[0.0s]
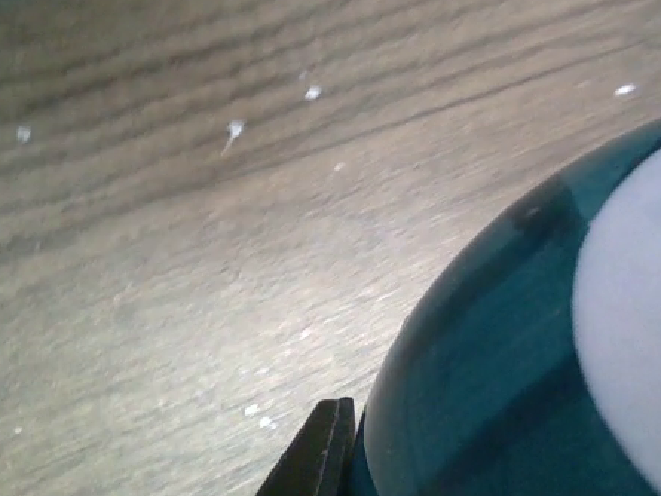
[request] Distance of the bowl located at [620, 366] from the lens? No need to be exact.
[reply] 0.05 m
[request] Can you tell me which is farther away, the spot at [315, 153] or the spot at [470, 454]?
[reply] the spot at [315, 153]
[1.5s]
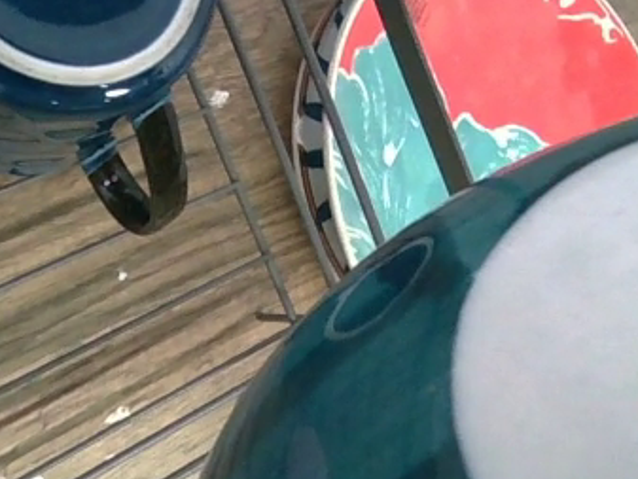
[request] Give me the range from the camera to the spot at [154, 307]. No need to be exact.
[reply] 0.28 m
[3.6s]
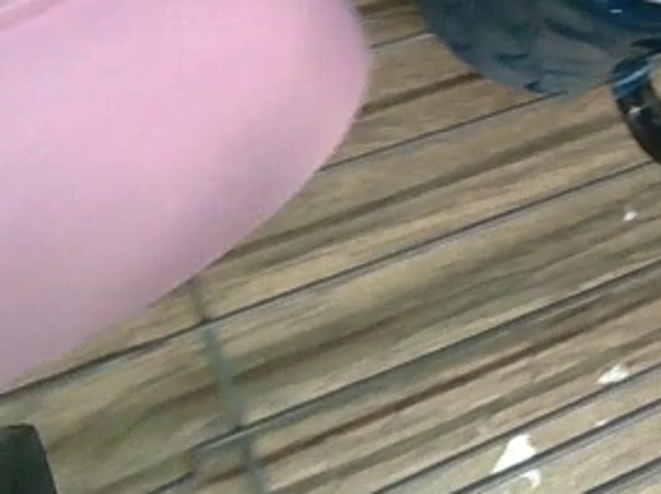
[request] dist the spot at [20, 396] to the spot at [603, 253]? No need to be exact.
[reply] 0.18 m
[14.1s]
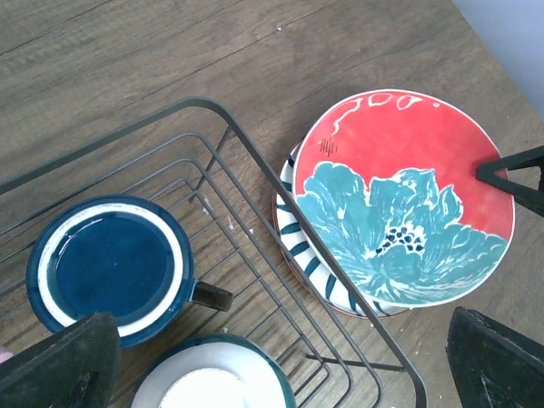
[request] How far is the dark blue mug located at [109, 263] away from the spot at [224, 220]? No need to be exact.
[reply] 0.14 m
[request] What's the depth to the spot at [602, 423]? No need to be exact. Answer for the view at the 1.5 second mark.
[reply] 0.06 m
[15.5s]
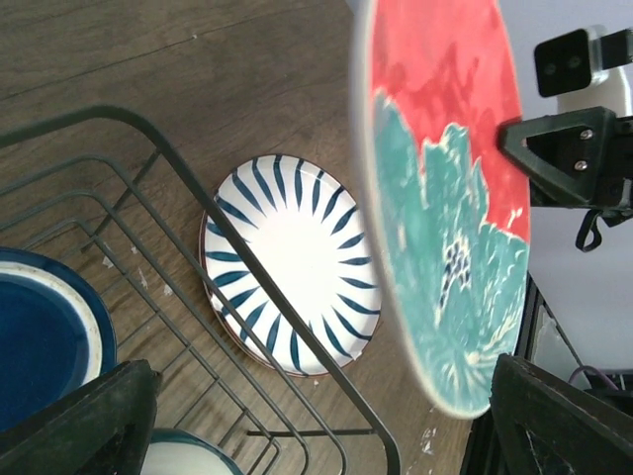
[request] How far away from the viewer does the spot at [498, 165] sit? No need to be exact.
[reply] 0.25 m
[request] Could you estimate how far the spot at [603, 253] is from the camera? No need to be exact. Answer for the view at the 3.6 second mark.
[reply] 0.31 m
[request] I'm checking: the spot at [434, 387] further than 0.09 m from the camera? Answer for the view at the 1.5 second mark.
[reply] no
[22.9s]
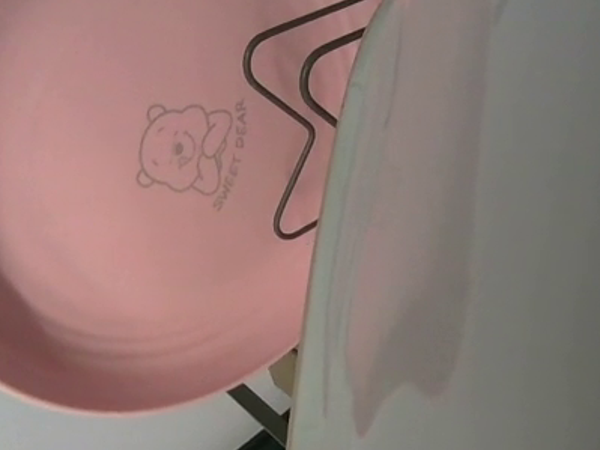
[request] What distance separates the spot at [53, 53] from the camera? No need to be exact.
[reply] 0.18 m
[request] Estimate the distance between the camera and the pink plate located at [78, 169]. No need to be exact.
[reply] 0.20 m
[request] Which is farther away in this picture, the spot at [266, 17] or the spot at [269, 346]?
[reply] the spot at [269, 346]
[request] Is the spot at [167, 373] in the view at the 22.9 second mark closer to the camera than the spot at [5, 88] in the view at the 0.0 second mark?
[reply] no
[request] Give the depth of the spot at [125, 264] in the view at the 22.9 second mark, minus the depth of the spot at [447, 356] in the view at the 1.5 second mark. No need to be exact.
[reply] 0.16 m
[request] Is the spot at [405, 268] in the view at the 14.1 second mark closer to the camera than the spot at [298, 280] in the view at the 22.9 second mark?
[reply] no
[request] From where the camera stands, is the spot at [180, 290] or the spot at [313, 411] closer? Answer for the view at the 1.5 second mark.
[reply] the spot at [313, 411]
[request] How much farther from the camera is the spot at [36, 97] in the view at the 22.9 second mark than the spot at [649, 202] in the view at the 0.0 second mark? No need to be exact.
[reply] 0.12 m
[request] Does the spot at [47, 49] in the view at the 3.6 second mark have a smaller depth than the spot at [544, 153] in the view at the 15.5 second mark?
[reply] yes
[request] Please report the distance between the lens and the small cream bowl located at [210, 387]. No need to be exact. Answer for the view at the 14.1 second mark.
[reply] 0.21 m
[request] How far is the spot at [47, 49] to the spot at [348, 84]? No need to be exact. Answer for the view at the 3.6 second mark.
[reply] 0.05 m
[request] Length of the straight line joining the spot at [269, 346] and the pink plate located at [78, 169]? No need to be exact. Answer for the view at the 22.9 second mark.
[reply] 0.11 m
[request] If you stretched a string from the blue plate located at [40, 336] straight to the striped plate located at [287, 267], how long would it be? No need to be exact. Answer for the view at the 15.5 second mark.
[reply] 0.22 m
